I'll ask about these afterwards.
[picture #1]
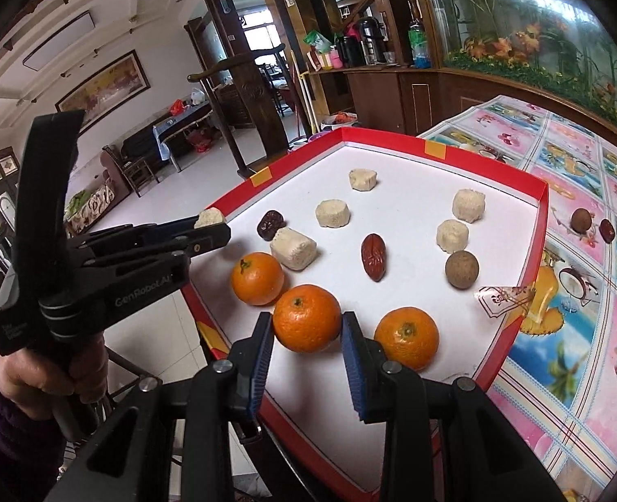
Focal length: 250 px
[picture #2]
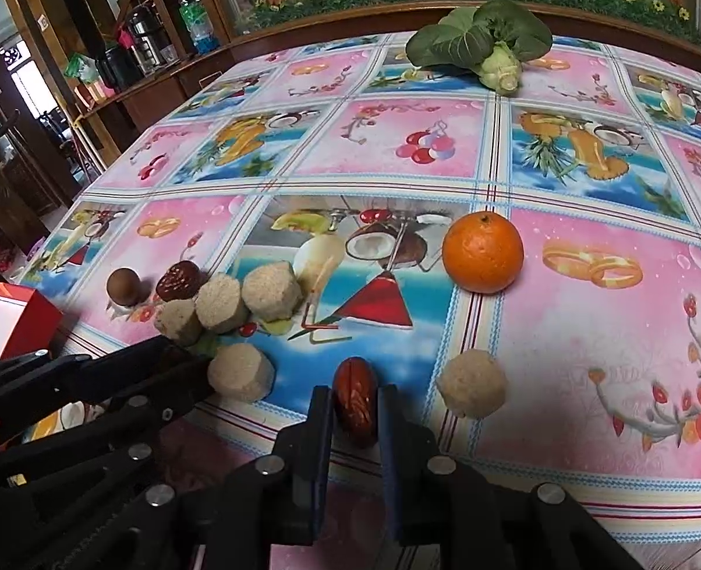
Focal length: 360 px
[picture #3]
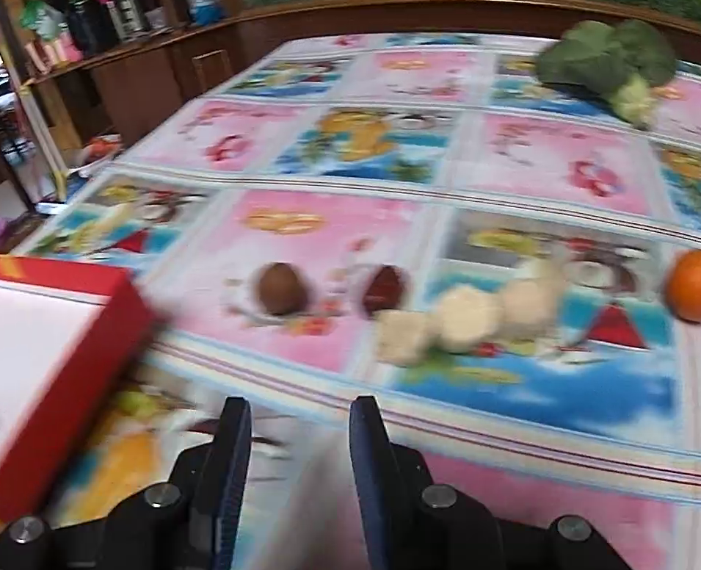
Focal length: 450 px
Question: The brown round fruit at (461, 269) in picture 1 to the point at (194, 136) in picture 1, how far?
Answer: 164.1 inches

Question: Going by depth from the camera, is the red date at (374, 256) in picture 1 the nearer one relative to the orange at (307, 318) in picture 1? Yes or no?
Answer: no

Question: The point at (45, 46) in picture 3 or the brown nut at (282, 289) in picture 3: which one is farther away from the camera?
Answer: the point at (45, 46) in picture 3

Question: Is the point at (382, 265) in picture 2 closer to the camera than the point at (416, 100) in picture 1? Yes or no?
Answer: yes

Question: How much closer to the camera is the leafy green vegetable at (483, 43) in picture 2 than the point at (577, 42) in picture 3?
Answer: 3.5 inches

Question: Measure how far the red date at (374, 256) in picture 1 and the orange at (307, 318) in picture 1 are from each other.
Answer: 2.7 inches

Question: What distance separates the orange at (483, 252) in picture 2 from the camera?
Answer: 5.0 inches

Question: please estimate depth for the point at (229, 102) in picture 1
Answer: 134.7 inches

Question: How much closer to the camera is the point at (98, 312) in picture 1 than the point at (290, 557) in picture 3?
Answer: 2.1 inches

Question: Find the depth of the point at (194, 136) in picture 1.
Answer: 132.7 inches

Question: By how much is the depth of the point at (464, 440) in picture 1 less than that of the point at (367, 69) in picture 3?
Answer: 16.6 inches

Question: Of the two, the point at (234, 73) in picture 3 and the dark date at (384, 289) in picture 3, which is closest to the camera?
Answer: the dark date at (384, 289) in picture 3

